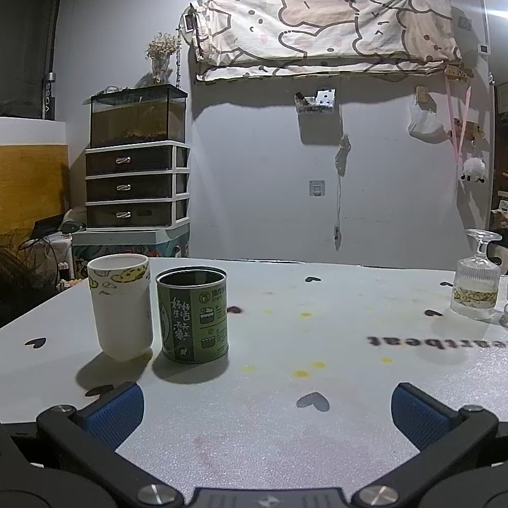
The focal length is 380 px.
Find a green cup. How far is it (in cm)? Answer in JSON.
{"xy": [191, 295], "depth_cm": 34.8}
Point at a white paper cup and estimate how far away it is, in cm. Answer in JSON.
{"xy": [121, 277], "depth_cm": 33.1}
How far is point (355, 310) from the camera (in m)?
0.516
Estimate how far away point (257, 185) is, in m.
1.295
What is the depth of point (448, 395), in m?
0.312
